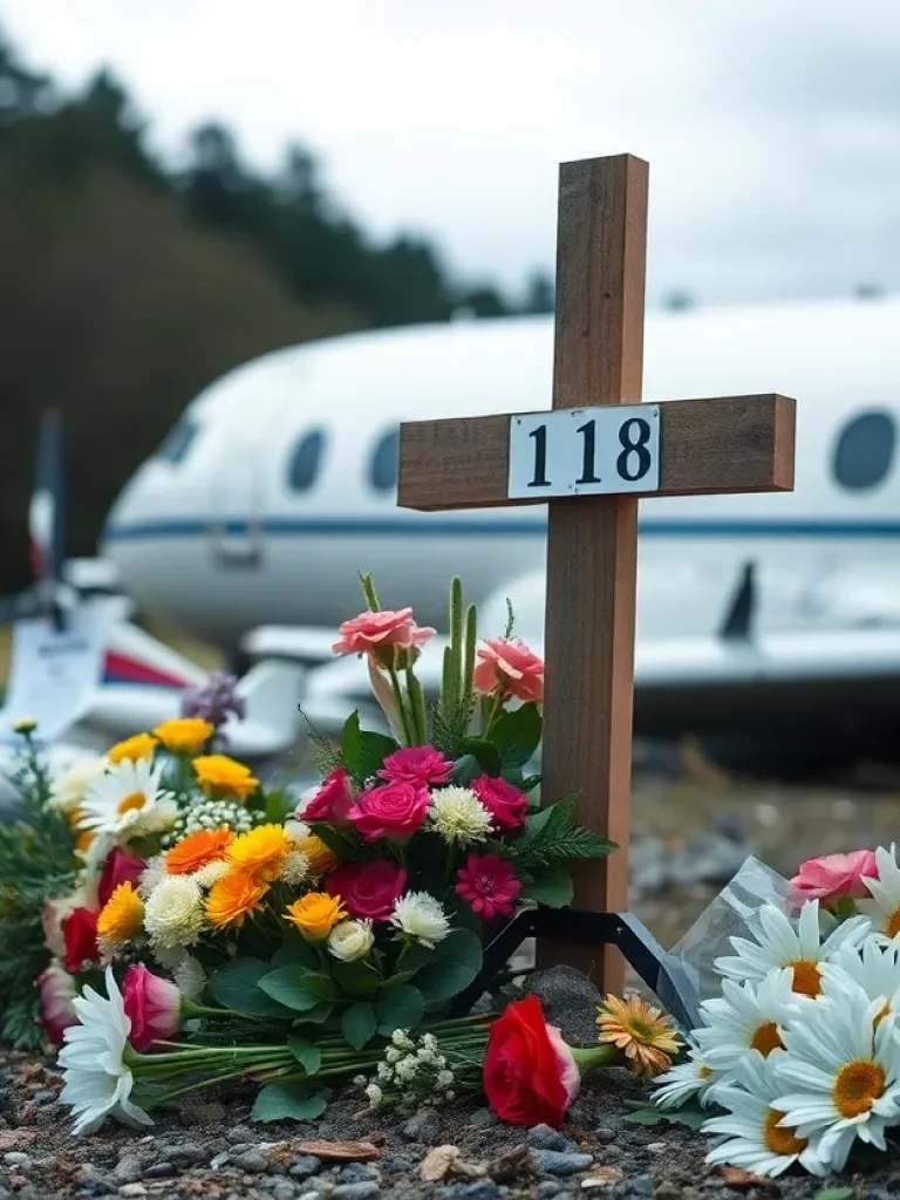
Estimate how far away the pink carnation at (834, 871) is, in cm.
292.4
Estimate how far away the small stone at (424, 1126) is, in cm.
269.7
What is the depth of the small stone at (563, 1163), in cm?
249.4
